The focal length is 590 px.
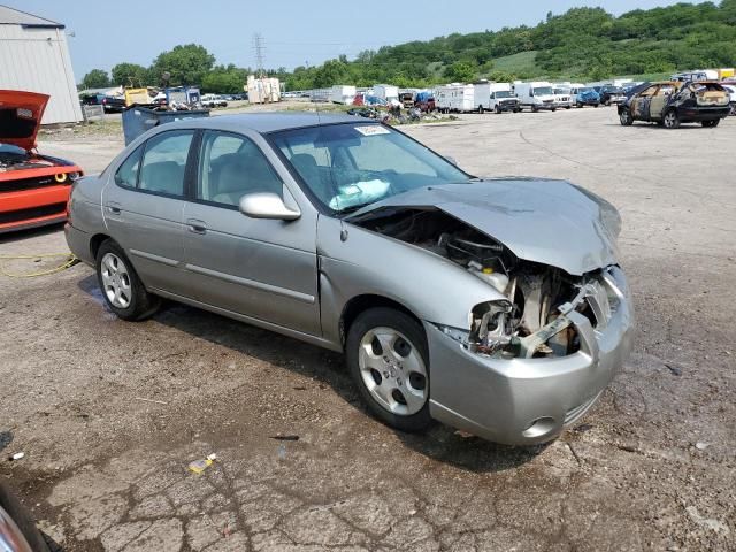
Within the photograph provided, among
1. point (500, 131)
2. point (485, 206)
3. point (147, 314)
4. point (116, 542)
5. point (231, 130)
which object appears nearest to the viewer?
point (116, 542)

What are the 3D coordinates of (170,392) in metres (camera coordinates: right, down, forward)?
(-1.29, 0.76, 3.89)

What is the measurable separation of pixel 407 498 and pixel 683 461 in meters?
1.39

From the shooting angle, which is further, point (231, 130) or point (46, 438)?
point (231, 130)

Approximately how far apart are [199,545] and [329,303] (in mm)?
1412

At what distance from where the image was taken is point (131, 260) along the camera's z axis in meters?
4.77

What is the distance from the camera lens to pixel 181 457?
318 centimetres

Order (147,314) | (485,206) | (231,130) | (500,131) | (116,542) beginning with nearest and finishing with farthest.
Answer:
1. (116,542)
2. (485,206)
3. (231,130)
4. (147,314)
5. (500,131)

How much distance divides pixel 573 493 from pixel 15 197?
26.5ft

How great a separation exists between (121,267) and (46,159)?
5240 millimetres

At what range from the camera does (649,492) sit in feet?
8.94

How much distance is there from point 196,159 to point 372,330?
78.0 inches

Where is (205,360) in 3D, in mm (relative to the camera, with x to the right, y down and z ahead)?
(-1185, 616, 4320)

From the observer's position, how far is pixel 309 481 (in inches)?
115

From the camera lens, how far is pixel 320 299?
345 centimetres

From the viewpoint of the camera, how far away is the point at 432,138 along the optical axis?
23156 mm

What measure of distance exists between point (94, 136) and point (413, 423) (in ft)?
109

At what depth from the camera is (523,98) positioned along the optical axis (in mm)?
45250

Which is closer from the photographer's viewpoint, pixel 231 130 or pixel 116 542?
pixel 116 542

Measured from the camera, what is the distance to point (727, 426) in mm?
3209

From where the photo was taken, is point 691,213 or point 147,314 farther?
point 691,213

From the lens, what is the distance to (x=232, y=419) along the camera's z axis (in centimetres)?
352

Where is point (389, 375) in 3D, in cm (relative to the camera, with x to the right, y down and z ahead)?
(12, 54, 322)
